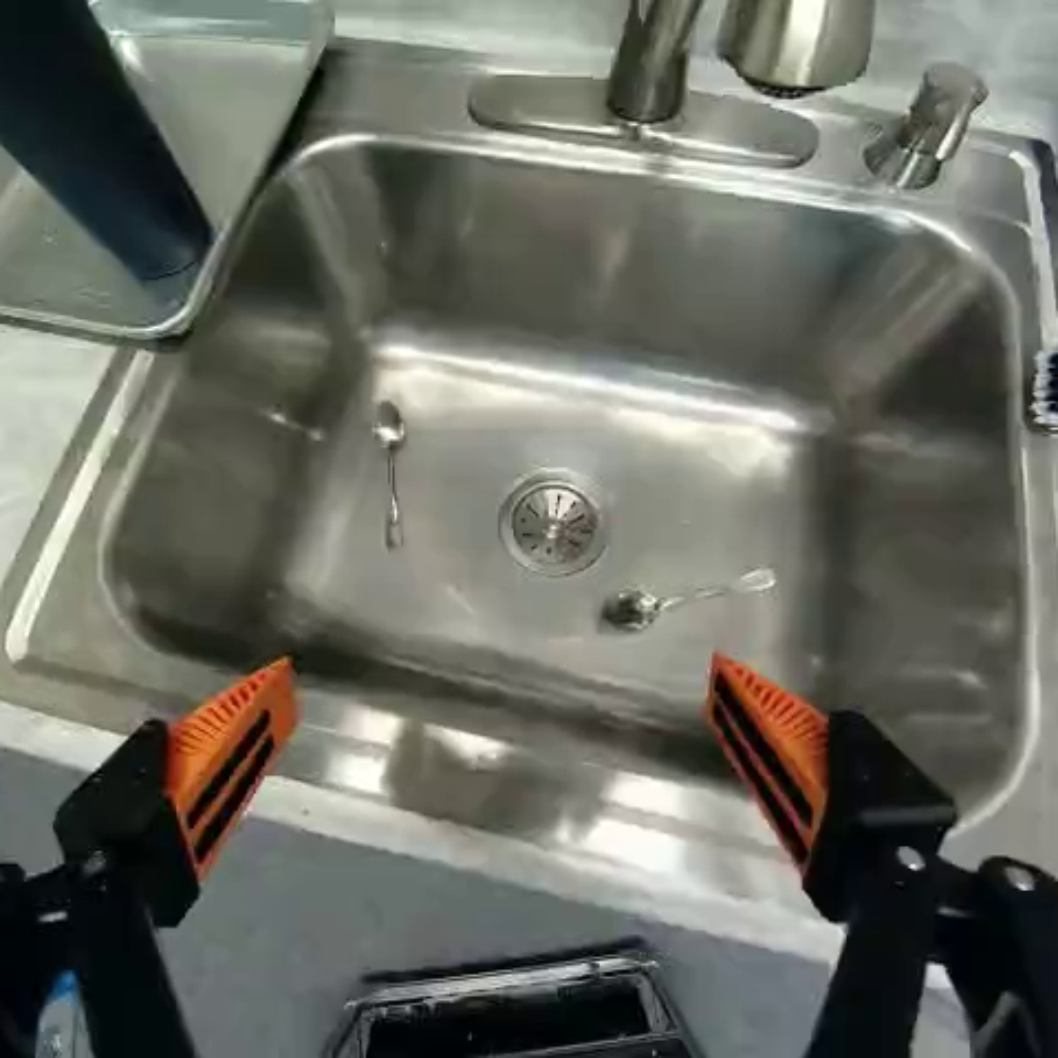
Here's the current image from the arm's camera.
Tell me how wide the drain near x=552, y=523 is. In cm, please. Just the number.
10.5

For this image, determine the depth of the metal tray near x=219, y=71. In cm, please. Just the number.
42.8

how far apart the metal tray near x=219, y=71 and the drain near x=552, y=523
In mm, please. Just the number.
487

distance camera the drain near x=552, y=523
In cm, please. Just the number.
55.2

